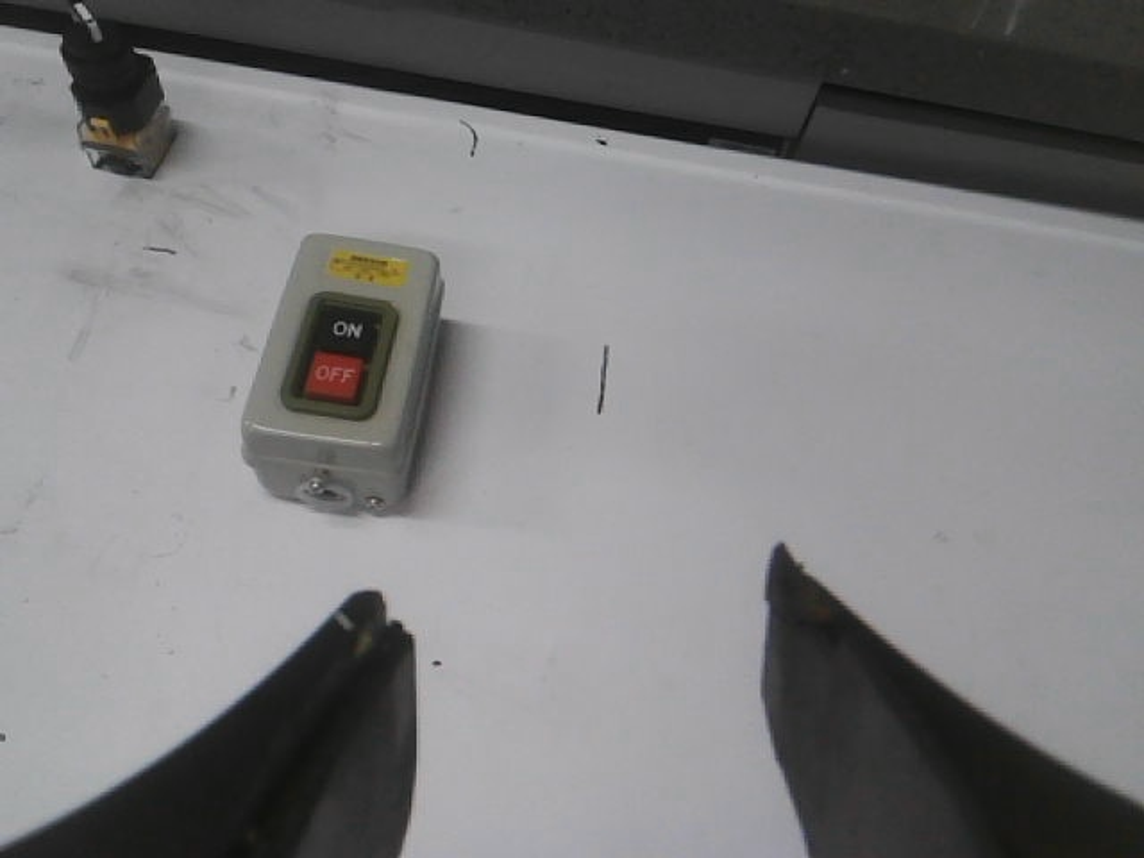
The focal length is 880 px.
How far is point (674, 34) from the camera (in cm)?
42.4
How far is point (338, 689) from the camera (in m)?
0.086
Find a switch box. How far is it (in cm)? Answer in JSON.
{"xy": [331, 419], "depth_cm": 30.7}
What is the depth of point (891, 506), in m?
0.378
